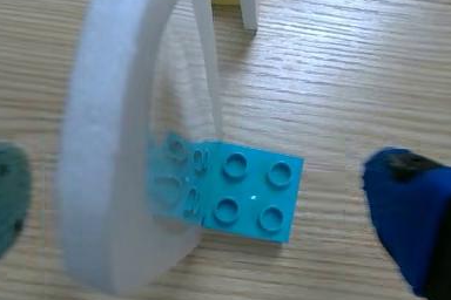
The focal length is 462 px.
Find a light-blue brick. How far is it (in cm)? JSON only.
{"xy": [244, 190], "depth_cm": 16.7}
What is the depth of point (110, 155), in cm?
7.4
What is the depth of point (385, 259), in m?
0.19
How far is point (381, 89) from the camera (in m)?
0.20
